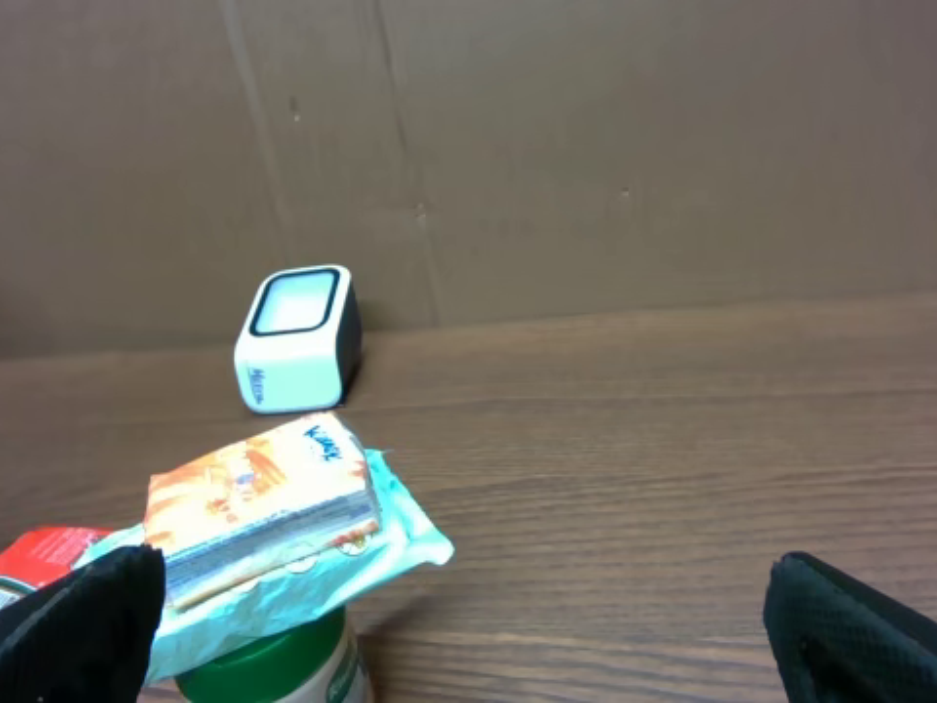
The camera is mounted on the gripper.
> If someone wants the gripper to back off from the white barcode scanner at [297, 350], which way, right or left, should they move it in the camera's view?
right
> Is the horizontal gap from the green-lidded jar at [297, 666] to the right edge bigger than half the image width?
yes
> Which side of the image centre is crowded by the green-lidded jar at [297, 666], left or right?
left
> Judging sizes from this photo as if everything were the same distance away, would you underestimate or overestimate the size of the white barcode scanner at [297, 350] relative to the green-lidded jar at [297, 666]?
underestimate
